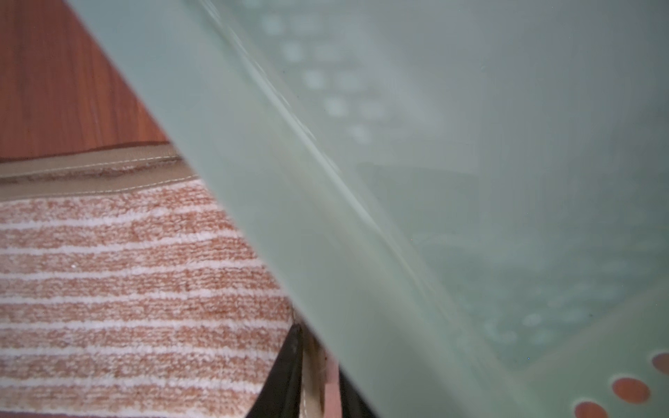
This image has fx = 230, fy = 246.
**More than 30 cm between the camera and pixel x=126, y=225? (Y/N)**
N

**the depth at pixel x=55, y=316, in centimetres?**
approximately 12.4 cm

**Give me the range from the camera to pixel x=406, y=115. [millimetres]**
approximately 105 mm

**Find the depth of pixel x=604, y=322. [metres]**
approximately 0.100 m

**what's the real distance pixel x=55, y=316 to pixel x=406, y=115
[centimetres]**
approximately 20.2 cm

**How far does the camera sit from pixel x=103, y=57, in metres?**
approximately 0.124 m

